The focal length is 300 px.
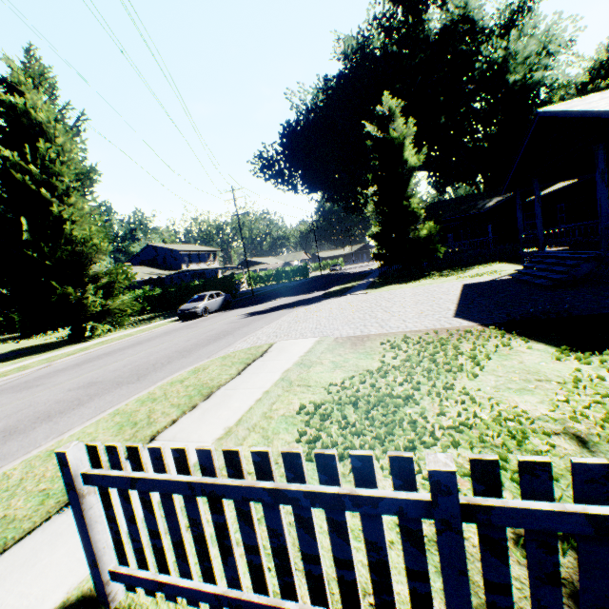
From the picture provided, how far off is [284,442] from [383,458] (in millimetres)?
1324

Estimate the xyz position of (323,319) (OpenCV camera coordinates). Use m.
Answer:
(0.76, 0.61, 12.54)

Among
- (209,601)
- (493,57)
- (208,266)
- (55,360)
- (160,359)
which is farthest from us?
(208,266)

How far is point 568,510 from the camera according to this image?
4.17ft

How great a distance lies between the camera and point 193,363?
917 centimetres

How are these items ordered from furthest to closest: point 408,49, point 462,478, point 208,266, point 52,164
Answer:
point 208,266, point 408,49, point 52,164, point 462,478

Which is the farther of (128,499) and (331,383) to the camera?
(331,383)

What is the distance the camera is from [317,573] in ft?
5.82

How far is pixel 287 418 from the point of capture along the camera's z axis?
4801 millimetres

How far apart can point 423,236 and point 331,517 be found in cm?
2351

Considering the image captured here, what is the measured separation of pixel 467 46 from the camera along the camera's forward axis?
3962 cm

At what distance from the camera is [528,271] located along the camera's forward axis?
531 inches

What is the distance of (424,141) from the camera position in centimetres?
3872

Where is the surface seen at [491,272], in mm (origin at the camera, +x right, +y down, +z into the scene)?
(11187, -1907, 18219)

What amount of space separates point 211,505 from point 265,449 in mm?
609

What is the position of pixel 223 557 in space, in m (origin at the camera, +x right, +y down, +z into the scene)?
(-0.53, 1.65, 1.98)

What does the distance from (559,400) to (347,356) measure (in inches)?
158

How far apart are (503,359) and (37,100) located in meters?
27.3

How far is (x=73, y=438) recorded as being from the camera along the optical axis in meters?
5.19

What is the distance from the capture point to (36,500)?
11.9 ft

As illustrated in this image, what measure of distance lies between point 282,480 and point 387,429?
1488 mm

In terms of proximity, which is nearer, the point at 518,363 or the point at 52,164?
the point at 518,363

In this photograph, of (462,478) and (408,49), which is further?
(408,49)
